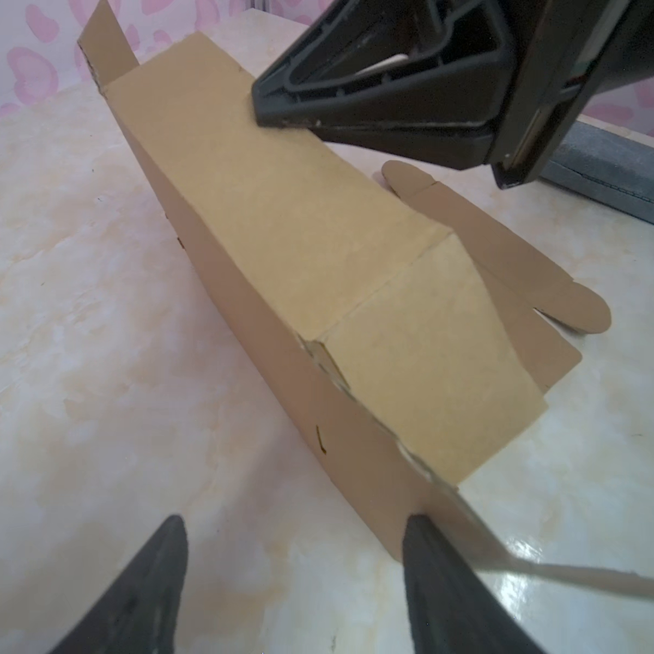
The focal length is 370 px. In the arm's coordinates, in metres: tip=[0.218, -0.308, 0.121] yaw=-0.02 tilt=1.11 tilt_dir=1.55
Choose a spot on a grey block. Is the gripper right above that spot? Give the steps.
Grey block: pixel (652, 185)
Where the gripper would land: (289, 579)
Gap right in the picture ≈ 0.319 m
Gap up in the picture ≈ 0.268 m
Picture right, in the arm's axes = (cos(yaw), sin(yaw)) = (cos(-0.02), sin(-0.02)) = (1.000, -0.020)
Picture up, in the arm's axes = (-sin(yaw), cos(yaw)) = (0.020, 1.000)
Move = gap right · picture right + gap up · picture up = 0.319 · (1.000, -0.020) + 0.268 · (0.020, 1.000) = (0.324, 0.262) m
Goal = tip + move = (0.218, -0.308) + (0.324, 0.262) = (0.542, -0.046) m
Distance to move = √(0.324² + 0.262²) = 0.417 m
Lined up (within 0.02 m)? 0.417 ≥ 0.02, so no
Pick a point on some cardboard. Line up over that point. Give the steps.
Cardboard: pixel (528, 282)
Where the gripper would land: (289, 579)
Gap right in the picture ≈ 0.192 m
Gap up in the picture ≈ 0.186 m
Picture right, in the arm's axes = (cos(yaw), sin(yaw)) = (cos(-0.02), sin(-0.02)) = (1.000, -0.020)
Picture up, in the arm's axes = (-sin(yaw), cos(yaw)) = (0.020, 1.000)
Move = gap right · picture right + gap up · picture up = 0.192 · (1.000, -0.020) + 0.186 · (0.020, 1.000) = (0.196, 0.182) m
Goal = tip + move = (0.218, -0.308) + (0.196, 0.182) = (0.414, -0.126) m
Distance to move = √(0.196² + 0.182²) = 0.267 m
Already lined up (within 0.02 m)? 0.267 ≥ 0.02, so no
